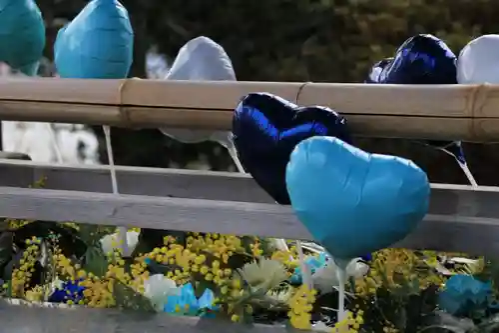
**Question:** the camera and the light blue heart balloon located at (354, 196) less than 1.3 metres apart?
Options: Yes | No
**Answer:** No

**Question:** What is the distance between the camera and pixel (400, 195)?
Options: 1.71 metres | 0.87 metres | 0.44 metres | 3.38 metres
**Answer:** 1.71 metres

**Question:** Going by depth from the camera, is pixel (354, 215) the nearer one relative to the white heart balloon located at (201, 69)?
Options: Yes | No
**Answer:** Yes

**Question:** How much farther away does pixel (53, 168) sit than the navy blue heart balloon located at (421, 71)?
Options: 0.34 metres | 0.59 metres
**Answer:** 0.59 metres

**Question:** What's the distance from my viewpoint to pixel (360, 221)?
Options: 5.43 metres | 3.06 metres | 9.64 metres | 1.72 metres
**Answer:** 1.72 metres

